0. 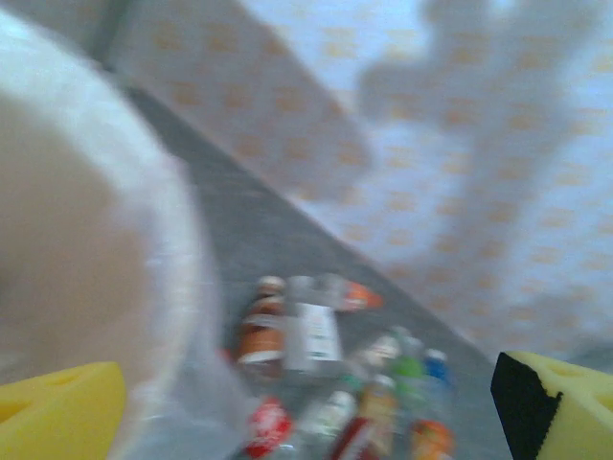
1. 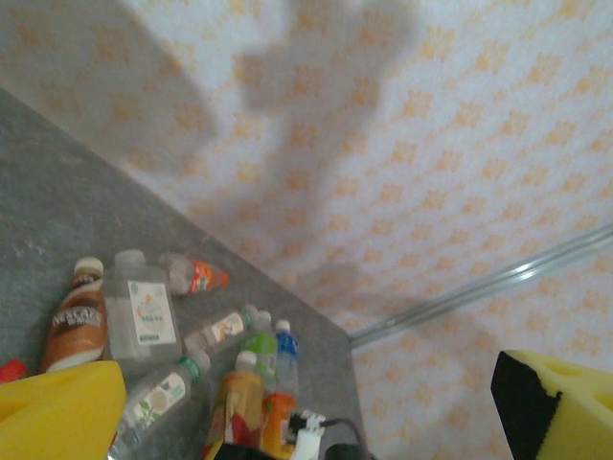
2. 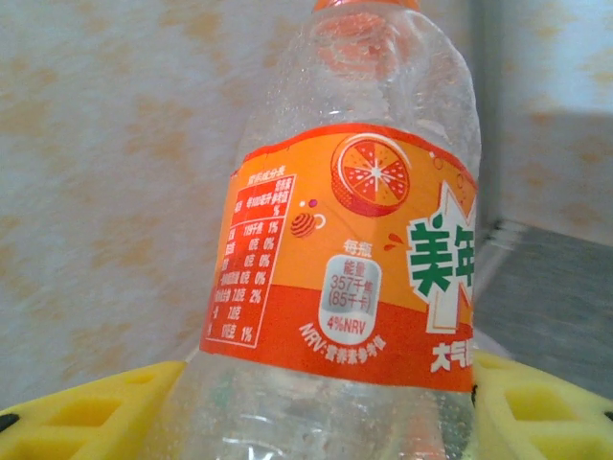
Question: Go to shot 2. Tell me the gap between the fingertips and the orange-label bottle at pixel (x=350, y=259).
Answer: approx 4.0 cm

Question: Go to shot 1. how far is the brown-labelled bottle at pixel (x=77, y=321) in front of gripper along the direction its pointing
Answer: Roughly 25.3 cm.

